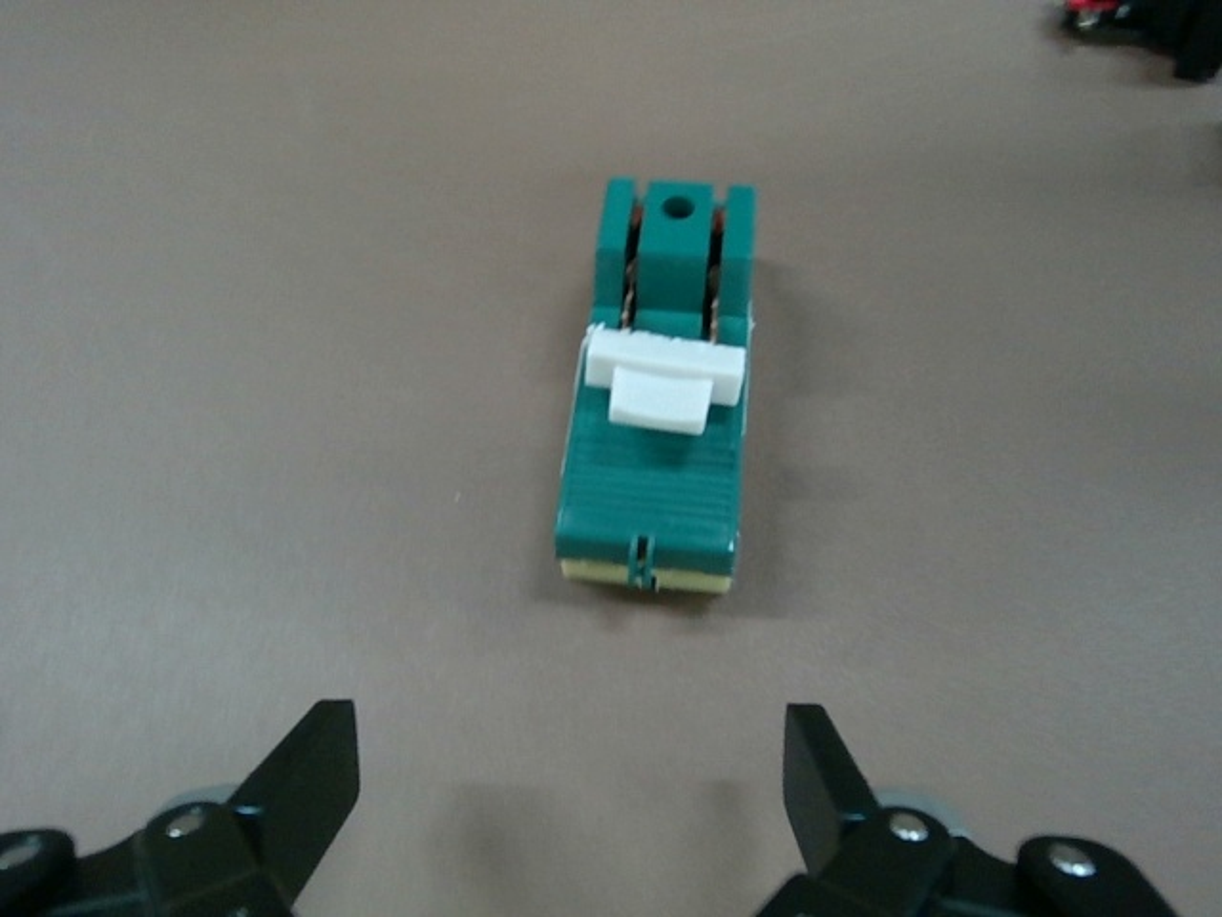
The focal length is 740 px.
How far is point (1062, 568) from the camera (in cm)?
19.4
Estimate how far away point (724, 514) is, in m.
0.17
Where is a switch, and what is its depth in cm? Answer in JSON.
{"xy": [653, 388], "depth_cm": 17.3}
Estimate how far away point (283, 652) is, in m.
0.19
